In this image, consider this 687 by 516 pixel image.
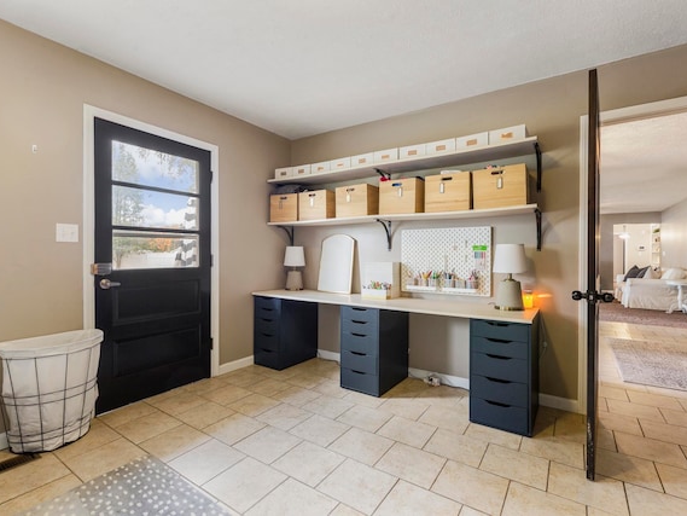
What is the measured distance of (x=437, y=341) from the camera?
3223 mm

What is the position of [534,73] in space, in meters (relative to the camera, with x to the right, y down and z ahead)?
(1.43, -1.39, 2.66)

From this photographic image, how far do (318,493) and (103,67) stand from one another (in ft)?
10.2

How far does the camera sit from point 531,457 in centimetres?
205

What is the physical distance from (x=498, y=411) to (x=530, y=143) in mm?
1896

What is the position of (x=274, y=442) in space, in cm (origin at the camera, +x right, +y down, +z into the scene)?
(-43, 115, 215)

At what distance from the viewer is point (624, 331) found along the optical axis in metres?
5.42

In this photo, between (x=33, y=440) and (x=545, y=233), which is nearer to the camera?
(x=33, y=440)

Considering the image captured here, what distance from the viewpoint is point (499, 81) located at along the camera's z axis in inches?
109

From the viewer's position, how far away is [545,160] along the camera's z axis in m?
2.74

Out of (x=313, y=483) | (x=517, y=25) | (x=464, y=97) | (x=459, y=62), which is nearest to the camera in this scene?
(x=313, y=483)

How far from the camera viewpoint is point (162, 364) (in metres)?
2.87

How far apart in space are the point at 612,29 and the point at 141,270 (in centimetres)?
359

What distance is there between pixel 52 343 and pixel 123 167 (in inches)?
52.5

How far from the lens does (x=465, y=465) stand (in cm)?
195

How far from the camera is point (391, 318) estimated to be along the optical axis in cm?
303

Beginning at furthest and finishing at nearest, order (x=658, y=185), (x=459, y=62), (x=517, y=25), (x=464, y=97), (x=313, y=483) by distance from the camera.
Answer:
(x=658, y=185), (x=464, y=97), (x=459, y=62), (x=517, y=25), (x=313, y=483)

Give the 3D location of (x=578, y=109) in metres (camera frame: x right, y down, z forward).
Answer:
(1.74, -1.10, 2.64)

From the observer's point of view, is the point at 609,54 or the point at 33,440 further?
the point at 609,54

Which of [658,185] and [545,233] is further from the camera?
[658,185]

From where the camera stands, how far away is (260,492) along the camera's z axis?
171cm

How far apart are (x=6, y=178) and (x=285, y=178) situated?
2.21 metres

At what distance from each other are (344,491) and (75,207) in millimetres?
2458
